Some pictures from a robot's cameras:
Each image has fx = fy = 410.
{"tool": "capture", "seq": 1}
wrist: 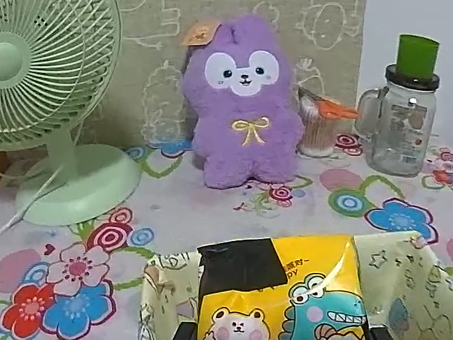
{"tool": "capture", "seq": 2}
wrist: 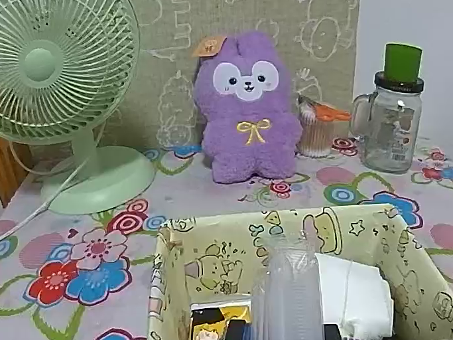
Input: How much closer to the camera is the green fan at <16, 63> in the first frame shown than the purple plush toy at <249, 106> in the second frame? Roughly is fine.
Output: 25 centimetres.
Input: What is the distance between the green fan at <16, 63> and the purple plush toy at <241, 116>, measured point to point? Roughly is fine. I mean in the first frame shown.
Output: 26 centimetres.
